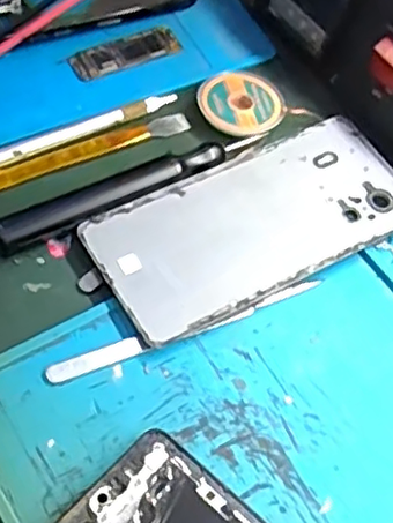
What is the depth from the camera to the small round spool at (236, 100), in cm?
36.9
